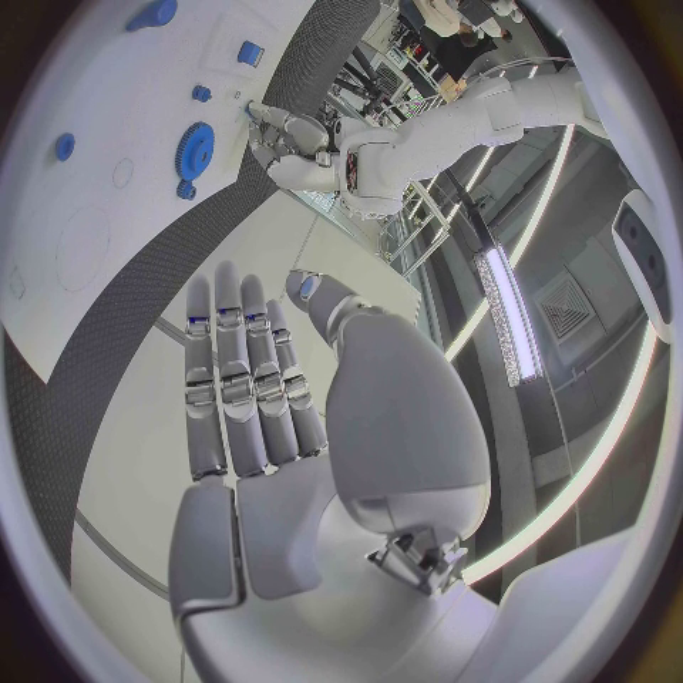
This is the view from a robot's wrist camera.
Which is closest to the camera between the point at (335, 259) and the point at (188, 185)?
The point at (188, 185).
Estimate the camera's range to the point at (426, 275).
2.35 m.
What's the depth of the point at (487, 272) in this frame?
0.49 m.
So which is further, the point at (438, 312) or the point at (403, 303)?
The point at (438, 312).
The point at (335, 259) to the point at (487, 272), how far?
0.94 m.
